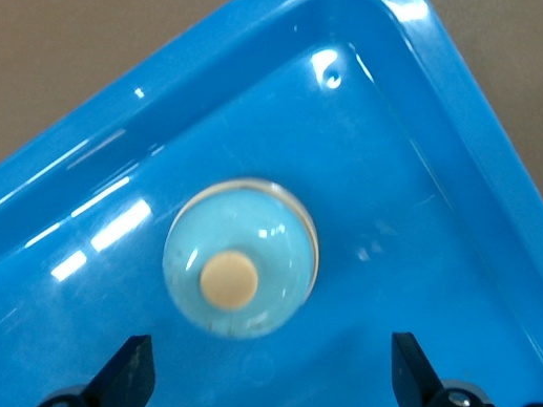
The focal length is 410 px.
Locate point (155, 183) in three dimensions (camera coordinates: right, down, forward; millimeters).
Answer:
(-51, -9, 185)

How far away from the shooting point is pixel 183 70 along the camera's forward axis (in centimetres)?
14.3

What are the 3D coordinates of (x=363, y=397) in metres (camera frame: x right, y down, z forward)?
(0.044, 0.093, 0.194)

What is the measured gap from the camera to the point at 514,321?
7.11 inches

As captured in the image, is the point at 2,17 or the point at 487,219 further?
the point at 2,17

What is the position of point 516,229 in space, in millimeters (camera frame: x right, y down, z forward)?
(92, 10, 146)

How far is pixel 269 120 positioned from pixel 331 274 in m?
0.07

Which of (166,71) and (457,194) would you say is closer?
(166,71)

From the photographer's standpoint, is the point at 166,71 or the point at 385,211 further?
the point at 385,211

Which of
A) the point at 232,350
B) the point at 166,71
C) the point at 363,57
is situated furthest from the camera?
the point at 232,350

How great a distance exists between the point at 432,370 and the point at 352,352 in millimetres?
76

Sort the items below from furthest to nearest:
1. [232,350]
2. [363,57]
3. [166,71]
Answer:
[232,350] → [363,57] → [166,71]

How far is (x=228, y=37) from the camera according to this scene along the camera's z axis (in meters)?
0.14

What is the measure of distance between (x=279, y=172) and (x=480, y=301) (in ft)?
0.36

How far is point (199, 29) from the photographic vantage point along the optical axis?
0.458 feet

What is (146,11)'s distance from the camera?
17.6 cm

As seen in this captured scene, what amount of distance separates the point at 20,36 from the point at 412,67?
167 millimetres

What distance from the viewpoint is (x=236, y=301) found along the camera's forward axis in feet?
0.47

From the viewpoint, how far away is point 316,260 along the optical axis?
6.82 inches

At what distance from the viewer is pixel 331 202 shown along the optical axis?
180mm

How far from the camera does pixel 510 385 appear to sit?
18.6 cm

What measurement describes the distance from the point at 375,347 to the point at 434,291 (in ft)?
0.13

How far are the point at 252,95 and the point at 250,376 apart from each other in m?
0.13
